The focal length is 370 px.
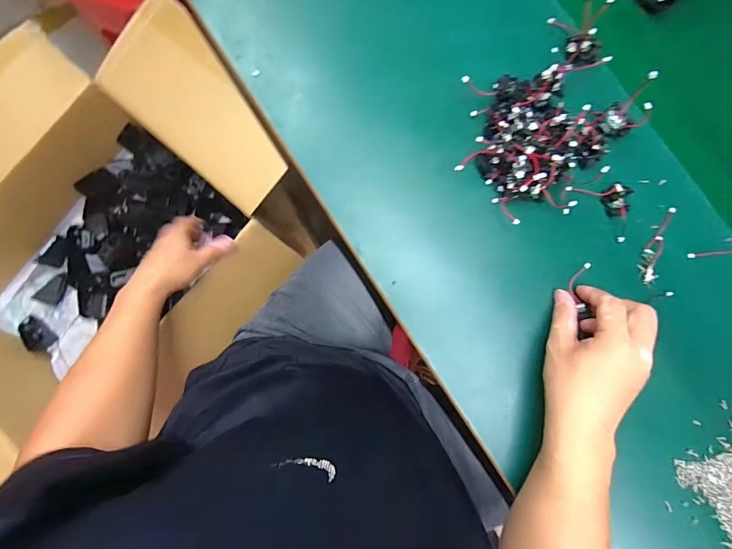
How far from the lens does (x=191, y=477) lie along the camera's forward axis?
247 millimetres

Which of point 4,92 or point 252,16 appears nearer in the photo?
point 252,16

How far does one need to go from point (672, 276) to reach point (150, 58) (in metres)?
0.756

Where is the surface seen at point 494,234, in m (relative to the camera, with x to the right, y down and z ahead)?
(0.146, -0.045, 0.420)

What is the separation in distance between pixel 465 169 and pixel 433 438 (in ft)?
0.954

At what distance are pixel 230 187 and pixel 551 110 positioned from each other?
17.51 inches

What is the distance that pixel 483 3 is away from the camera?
0.421 metres

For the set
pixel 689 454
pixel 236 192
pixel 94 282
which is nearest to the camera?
pixel 689 454

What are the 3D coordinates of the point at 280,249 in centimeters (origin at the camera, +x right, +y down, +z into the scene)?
(-14.2, -4.2, 61.9)

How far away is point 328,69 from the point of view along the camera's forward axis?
0.447 meters

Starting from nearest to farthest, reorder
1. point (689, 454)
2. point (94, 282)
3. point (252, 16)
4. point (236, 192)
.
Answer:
1. point (689, 454)
2. point (252, 16)
3. point (236, 192)
4. point (94, 282)

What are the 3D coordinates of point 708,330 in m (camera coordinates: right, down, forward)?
(0.367, 0.060, 0.396)

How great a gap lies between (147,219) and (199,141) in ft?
0.746

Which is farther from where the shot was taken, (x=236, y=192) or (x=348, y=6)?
(x=236, y=192)

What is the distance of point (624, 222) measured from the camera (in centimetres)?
39.2

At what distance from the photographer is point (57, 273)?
0.740 m

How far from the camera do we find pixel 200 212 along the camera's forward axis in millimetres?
733

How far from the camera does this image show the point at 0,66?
60.6 centimetres

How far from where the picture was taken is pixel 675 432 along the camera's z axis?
393mm

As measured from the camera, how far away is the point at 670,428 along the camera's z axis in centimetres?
39.6

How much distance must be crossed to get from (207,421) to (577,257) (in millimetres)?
429

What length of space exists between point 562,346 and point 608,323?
0.046 m
